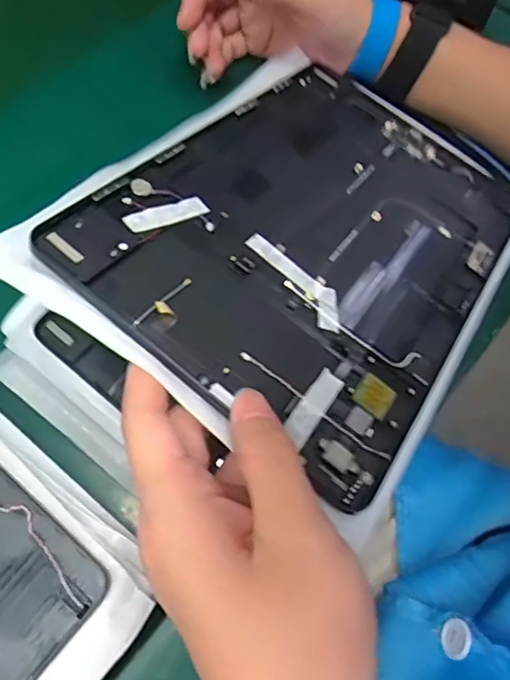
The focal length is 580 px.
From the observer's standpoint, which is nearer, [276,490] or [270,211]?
[276,490]

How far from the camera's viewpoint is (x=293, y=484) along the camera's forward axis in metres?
0.19

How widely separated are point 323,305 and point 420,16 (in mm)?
243

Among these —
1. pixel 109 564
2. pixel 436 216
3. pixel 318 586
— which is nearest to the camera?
pixel 318 586

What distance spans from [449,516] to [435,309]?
224 millimetres

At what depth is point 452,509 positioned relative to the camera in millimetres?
458

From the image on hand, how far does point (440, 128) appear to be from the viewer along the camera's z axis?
0.39 metres

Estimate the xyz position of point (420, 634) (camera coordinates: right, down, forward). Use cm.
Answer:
(9.2, 16.4, 33.5)

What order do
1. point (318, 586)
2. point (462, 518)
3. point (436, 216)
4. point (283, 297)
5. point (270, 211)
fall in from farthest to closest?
point (462, 518)
point (436, 216)
point (270, 211)
point (283, 297)
point (318, 586)

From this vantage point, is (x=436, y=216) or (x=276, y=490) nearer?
(x=276, y=490)

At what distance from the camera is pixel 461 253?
329 mm

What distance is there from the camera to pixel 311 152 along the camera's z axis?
33.3 centimetres

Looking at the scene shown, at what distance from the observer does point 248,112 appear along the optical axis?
12.88 inches

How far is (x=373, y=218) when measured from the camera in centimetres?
32.1

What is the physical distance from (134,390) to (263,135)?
0.582 feet

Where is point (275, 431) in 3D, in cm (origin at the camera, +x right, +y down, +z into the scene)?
(0.7, 3.2, 20.3)

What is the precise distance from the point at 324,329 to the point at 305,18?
215 millimetres

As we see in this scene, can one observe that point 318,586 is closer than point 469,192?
Yes

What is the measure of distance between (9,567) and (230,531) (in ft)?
0.29

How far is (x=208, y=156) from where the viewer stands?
29.7 cm

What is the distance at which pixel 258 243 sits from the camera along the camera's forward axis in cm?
27.7

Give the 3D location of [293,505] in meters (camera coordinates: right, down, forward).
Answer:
(0.012, 0.051, 0.185)

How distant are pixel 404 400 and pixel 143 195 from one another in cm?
14.8
